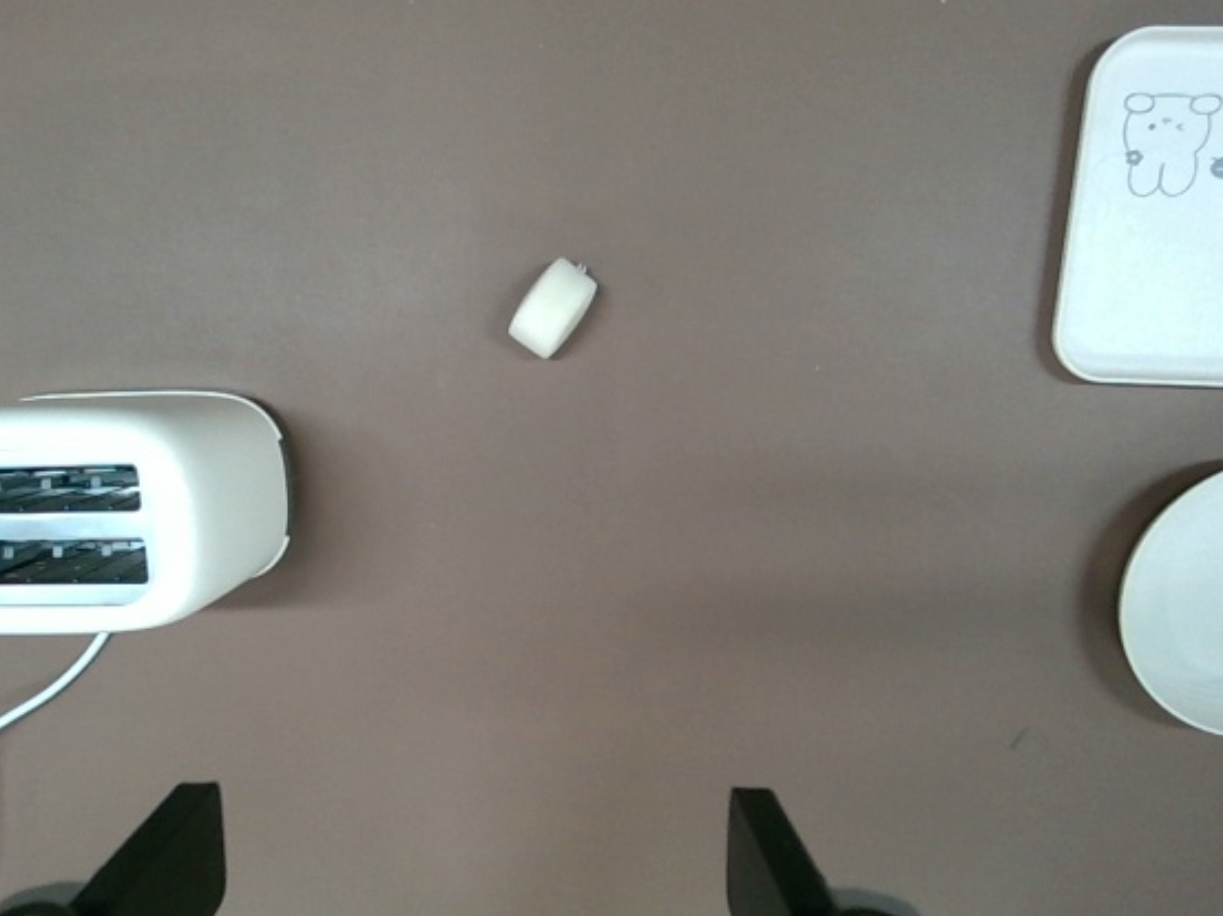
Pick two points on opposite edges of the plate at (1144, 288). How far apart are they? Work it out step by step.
True size ≈ 22.1 cm
Edges: (1141, 29), (1141, 381)
Apparent size = 381 − 29 = 352 px
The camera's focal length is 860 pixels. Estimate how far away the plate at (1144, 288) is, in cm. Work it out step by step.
Depth = focal length × true size ÷ apparent size = 860 × 22.1 ÷ 352 = 54.0 cm
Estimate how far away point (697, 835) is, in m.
0.655
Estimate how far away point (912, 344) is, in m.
0.585
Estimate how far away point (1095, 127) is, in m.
0.550
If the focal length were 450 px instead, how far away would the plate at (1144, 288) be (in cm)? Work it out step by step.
Depth = focal length × true size ÷ apparent size = 450 × 22.1 ÷ 352 = 28.3 cm
